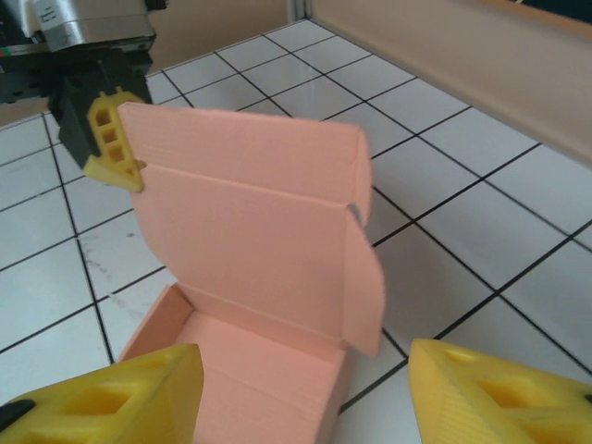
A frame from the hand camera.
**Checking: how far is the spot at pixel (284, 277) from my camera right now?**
22.8 centimetres

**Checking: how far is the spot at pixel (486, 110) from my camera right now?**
47.5 centimetres

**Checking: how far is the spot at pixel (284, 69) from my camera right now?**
59.1 centimetres

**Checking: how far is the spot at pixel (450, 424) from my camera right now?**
6.9 centimetres

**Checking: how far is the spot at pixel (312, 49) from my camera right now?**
62.7 centimetres

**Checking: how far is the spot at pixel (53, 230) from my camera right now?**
40.6 centimetres

